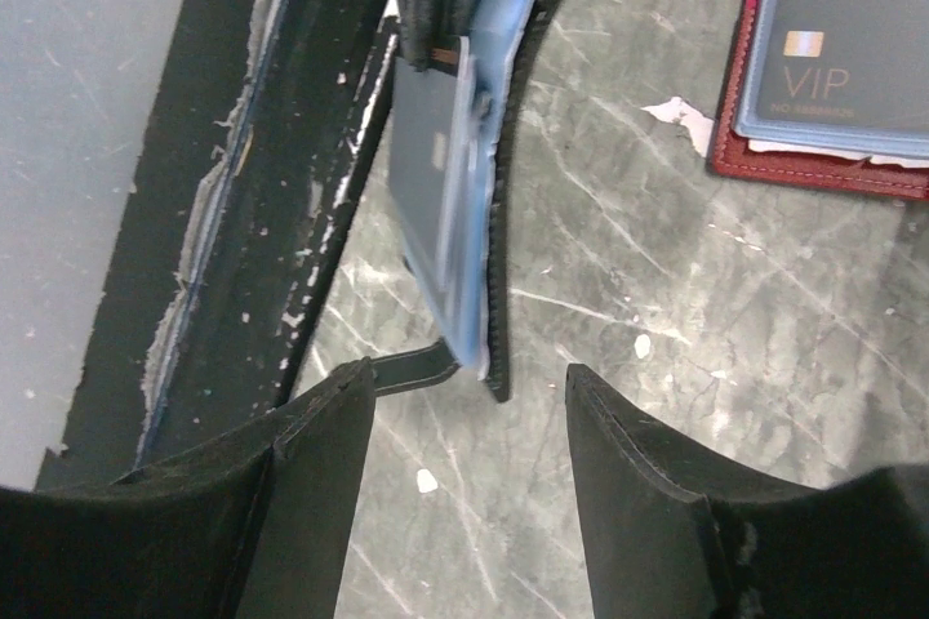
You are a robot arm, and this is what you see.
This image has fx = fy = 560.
On which side, left or right, of the fingers is the grey VIP card located at x=884, y=65? -> The answer is right.
What about the blue-grey credit card located at x=425, y=179, within 8 centimeters of the jaw tips? Return a boolean. -> True
Does reaching the red-edged wallet located at x=859, y=174 mean moving the hand left or right? -> Right.
How far must you still advance to be level with the grey VIP card located at x=884, y=65? Measure in cm. -> The grey VIP card located at x=884, y=65 is 9.4 centimeters ahead.
Ignoring left-right and up-down, how far ahead of the fingers along the tool axis is the red-edged wallet located at x=859, y=174? Measure in cm. -> Looks like 7.1 centimeters.
